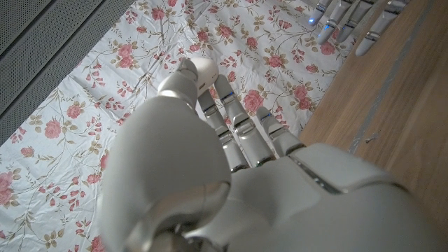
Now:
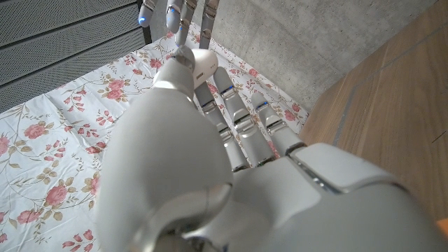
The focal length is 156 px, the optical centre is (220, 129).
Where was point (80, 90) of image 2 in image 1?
[96, 64]
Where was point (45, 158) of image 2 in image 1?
[89, 133]
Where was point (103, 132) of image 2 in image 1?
[127, 103]
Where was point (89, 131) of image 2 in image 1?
[114, 104]
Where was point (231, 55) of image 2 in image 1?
out of view
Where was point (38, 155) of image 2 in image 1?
[84, 132]
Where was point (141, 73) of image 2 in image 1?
[145, 30]
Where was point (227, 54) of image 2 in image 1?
out of view
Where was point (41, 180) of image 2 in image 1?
[92, 152]
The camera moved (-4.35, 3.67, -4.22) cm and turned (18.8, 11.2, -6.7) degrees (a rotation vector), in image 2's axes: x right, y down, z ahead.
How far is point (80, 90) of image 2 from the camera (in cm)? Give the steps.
Same point in image 1: (96, 64)
Lens distortion: small, but non-square pixels can throw off triangulation
Depth ≈ 61.4 cm
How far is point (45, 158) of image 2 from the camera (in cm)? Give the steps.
Same point in image 1: (89, 133)
Lens distortion: small
Without the rotation = (89, 133) rotated by (-18.8, -11.2, 6.7) degrees = (13, 171)
Disparity in x = 13 − 45 = -32 px
Pixels from centre = 13 − 220 = -207 px
Depth = (focal length × move right − pixels from centre × move ahead) ÷ disparity = (156 × (-4.35) − (-207) × (-4.22)) ÷ (-32) = (-678.6 − 873.54) ÷ (-32) = -1552.14 ÷ (-32) = 48.5 cm
